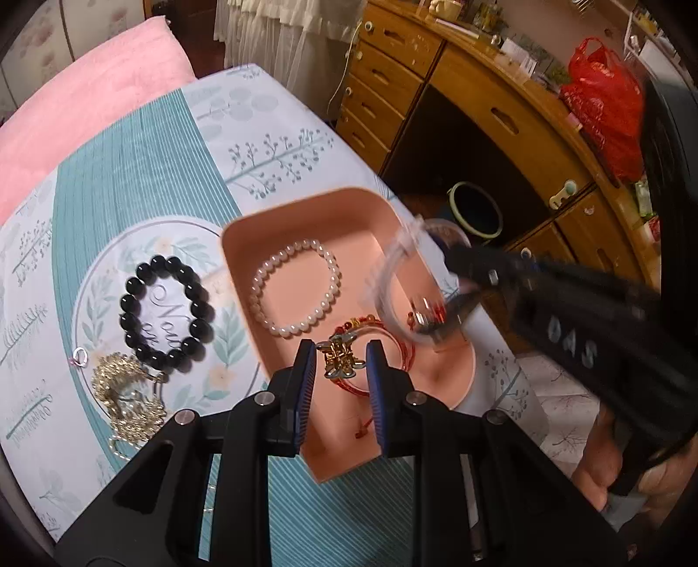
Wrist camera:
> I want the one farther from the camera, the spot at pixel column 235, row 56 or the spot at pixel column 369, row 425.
the spot at pixel column 235, row 56
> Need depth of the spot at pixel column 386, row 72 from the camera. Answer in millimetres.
about 691 mm
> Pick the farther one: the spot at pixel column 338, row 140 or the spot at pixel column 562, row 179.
the spot at pixel column 562, row 179
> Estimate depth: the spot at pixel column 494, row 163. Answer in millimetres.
about 847 mm
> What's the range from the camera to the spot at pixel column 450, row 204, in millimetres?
about 881 mm
